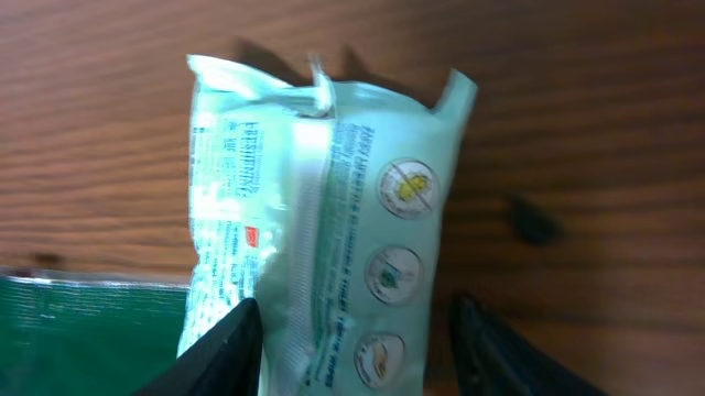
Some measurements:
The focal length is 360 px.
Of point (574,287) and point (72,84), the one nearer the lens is point (574,287).
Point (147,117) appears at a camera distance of 13.4 cm.
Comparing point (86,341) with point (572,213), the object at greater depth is point (86,341).
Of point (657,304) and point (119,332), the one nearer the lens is point (657,304).
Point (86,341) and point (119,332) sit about 1.4 cm from each other.
